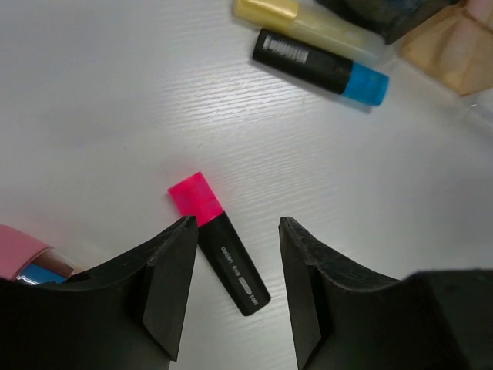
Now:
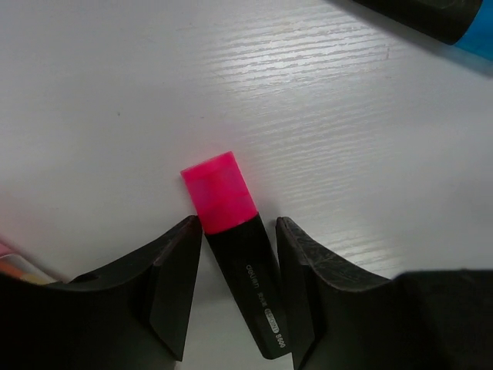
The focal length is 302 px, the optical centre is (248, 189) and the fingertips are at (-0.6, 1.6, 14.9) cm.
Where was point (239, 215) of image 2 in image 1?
[210, 214]
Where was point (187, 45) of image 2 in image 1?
[172, 100]
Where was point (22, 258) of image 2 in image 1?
[56, 251]
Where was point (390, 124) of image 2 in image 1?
[310, 145]
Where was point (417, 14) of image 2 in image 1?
[317, 77]
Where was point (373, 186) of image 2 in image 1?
[305, 187]
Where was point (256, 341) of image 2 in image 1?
[236, 303]
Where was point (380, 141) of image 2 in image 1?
[306, 156]
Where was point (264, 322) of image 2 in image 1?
[239, 287]
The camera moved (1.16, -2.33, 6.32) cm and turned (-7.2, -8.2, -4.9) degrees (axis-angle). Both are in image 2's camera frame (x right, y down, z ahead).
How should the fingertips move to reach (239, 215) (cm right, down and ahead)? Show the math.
Same point in image 1: (210, 214)
Lens distortion: small
Without the rotation = (210, 214) rotated by (7.2, 8.2, 4.9) degrees = (253, 174)
Disparity in y = 174 - 215 = -41 px
Pixels from centre = 174 - 189 = -15 px
Depth = (focal length * move down - pixels from centre * move ahead) / disparity = (302 * (-2.33) - (-15) * 6.32) / (-41) = (-703.66 - (-94.8)) / (-41) = -608.86 / (-41) = 14.9 cm
Right of the camera = (x - centre x) * depth / focal length = (239 - 248) * 14.9 / 302 = -0.4 cm
Down from the camera = (y - centre y) * depth / focal length = (215 - 189) * 14.9 / 302 = 1.3 cm
From the fingertips = (right, down, depth) - fingertips = (-0.4, 1.3, 14.9) - (-0.6, 1.6, 14.9) = (0.2, -0.3, 0.0) cm
Is that point where the fingertips would close? yes
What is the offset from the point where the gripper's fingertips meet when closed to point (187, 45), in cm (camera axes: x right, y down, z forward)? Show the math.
Same point in image 1: (172, 100)
Lens distortion: small
Without the rotation = (172, 100) rotated by (7.2, 8.2, 4.9) degrees = (224, 55)
Disparity in x = 224 - 187 = 37 px
Pixels from centre = 224 - 248 = -24 px
Depth = (focal length * move right - pixels from centre * move ahead) / disparity = (302 * 1.16 - (-24) * 6.32) / 37 = (350.32 - (-151.68)) / 37 = 502 / 37 = 13.6 cm
Right of the camera = (x - centre x) * depth / focal length = (187 - 248) * 13.6 / 302 = -2.7 cm
Down from the camera = (y - centre y) * depth / focal length = (45 - 189) * 13.6 / 302 = -6.5 cm
From the fingertips = (right, down, depth) - fingertips = (-2.7, -6.5, 13.6) - (-0.6, 1.6, 14.9) = (-2.1, -8.1, -1.3) cm
Is that point where the fingertips would close? no
